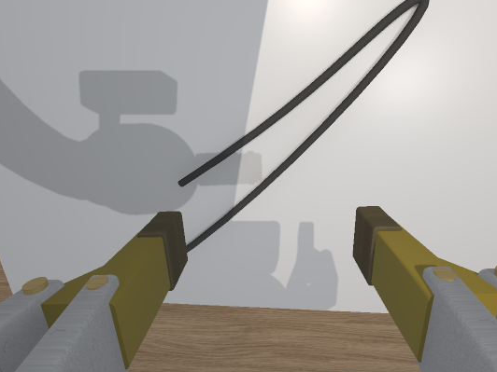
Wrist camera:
The forward offset of pixel (222, 124) from the gripper's fingertips along the tool axis is 11.6 cm.
For alignment with pixel (28, 131), the direction of travel is left.
According to the wrist camera, pixel (28, 131) sits relative to the claw's center line at 2.7 cm up.
Distance from the fingertips to pixel (217, 174): 12.6 cm.
The arm's lateral step to align the jaws with pixel (222, 124) is 3.7 cm left.
